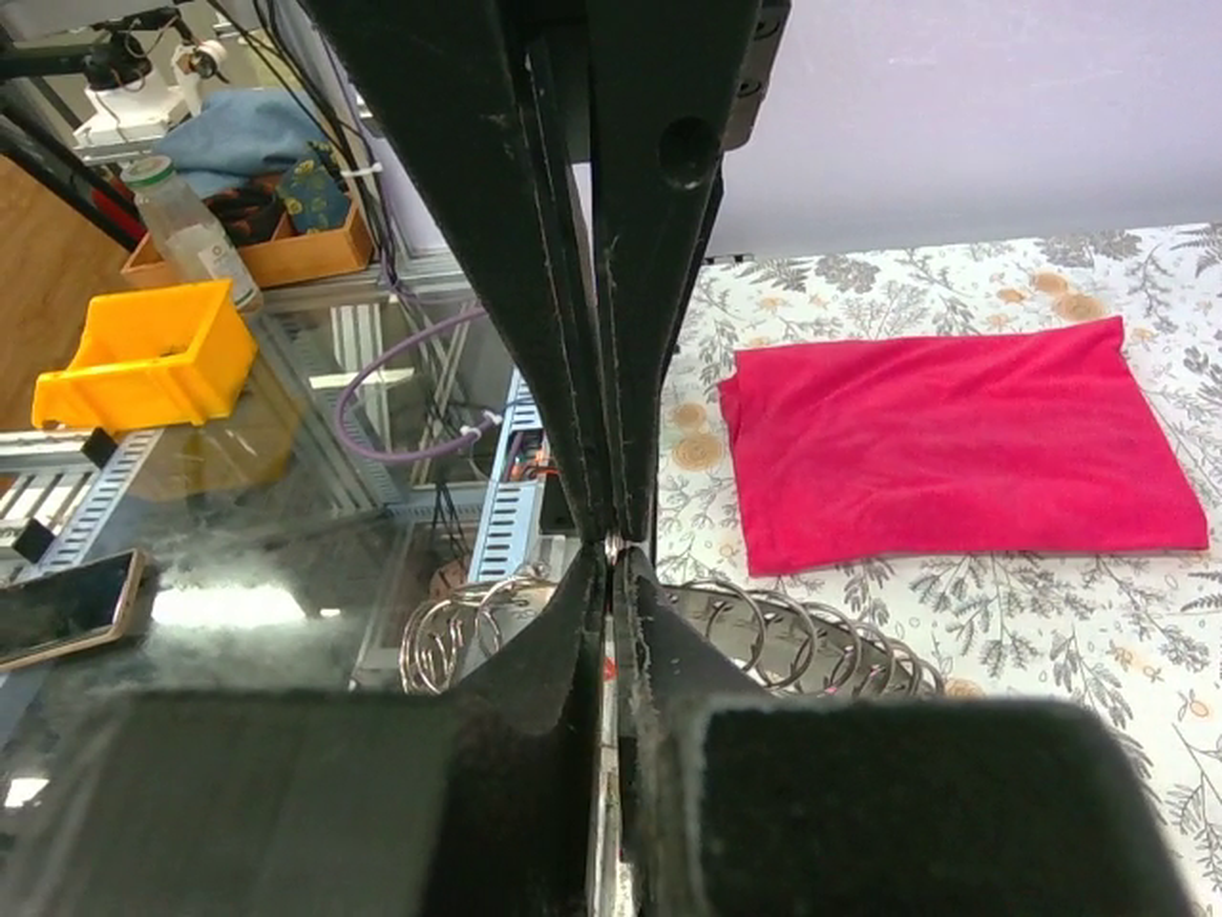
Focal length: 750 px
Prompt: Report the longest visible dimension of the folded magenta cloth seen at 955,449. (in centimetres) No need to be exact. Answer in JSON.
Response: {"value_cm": 30}

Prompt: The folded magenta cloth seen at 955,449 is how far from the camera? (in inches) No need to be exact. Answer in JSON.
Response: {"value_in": 21}

